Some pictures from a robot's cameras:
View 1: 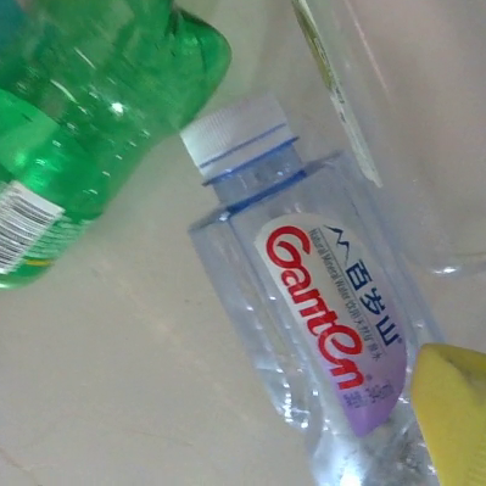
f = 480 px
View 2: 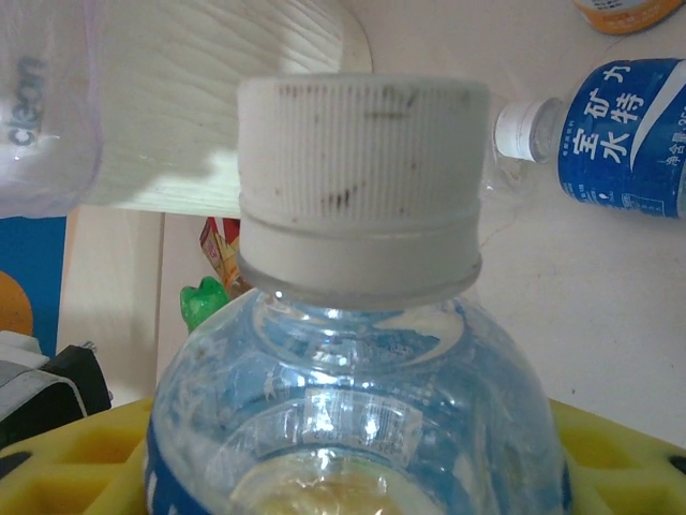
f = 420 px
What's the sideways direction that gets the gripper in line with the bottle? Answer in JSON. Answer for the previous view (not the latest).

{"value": "left"}

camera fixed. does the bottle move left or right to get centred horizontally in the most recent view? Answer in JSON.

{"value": "left"}

